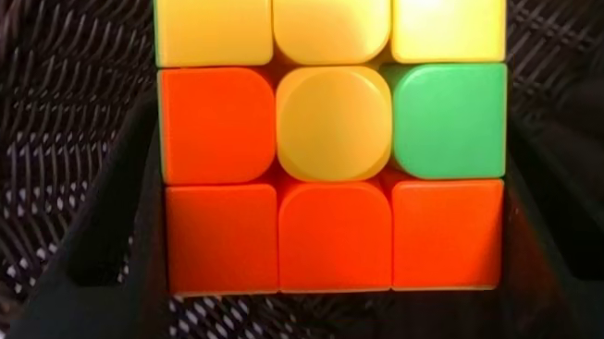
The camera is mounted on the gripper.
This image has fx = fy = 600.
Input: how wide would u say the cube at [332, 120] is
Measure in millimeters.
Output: 21 millimeters.
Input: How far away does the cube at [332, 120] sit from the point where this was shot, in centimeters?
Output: 10.5 centimeters.
